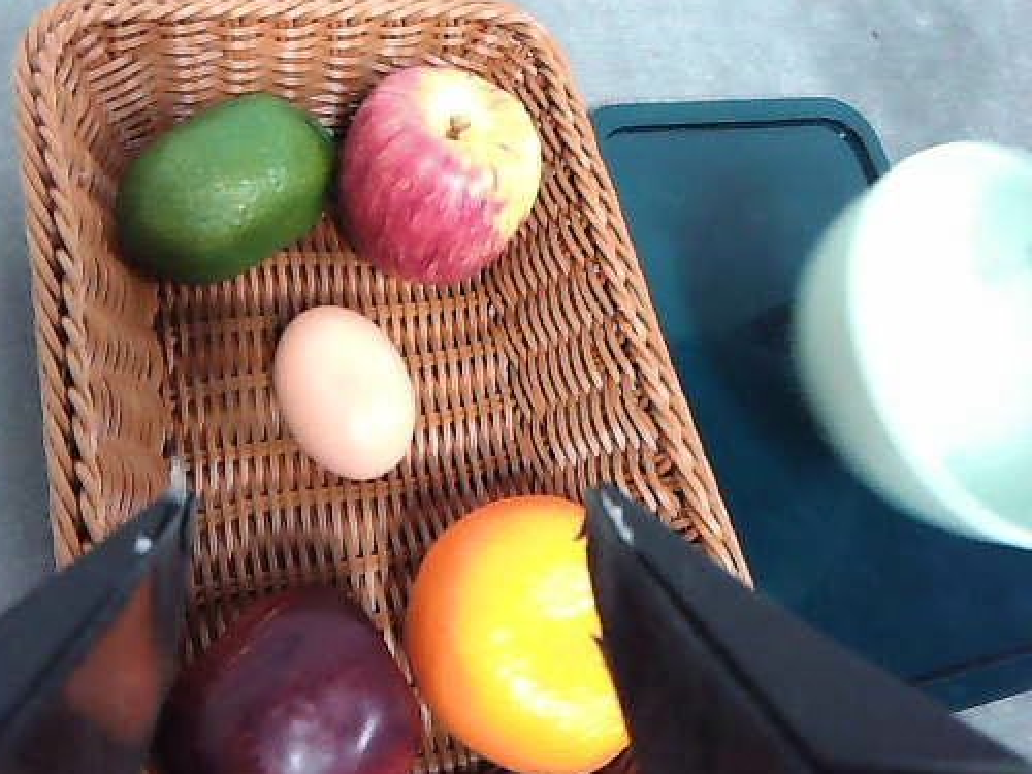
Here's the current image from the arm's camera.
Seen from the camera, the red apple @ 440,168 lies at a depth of 31 cm.
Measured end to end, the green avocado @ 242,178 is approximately 8 cm.
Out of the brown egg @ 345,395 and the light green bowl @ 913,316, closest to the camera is the brown egg.
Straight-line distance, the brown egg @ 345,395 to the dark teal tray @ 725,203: 23 cm.
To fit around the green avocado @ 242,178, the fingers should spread 5 cm.
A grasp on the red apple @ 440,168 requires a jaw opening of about 7 cm.
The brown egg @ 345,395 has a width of 4 cm.
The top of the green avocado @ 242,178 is 7 cm above the table.
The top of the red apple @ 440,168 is 8 cm above the table.
